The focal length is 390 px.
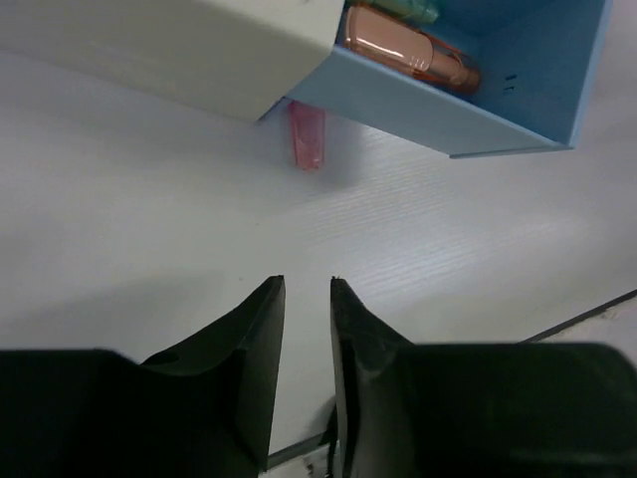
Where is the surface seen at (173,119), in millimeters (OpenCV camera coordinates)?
(-97, -78, 253)

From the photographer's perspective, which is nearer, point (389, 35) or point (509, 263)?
point (389, 35)

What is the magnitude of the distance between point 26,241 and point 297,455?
9.73 inches

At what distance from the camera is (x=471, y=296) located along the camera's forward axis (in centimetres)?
34.2

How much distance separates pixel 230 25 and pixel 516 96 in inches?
5.63

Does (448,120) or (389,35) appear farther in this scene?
(389,35)

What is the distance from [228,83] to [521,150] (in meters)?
0.141

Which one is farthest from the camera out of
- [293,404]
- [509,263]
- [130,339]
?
[509,263]

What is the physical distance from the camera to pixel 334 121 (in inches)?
11.22

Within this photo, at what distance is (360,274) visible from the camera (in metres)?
0.308

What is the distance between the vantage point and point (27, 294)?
243 mm

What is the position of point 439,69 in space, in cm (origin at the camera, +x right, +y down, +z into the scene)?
(6.1, -8.9, 20.3)

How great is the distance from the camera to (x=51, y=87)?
9.10 inches

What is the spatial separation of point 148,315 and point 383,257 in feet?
0.584

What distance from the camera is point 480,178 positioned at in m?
0.328

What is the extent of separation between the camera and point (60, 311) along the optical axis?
9.83 inches

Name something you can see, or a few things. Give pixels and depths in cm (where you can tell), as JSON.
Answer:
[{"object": "blue container", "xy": [498, 110]}, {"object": "white box", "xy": [169, 50], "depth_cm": 15.3}]

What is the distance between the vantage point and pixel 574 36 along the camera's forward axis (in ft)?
0.544
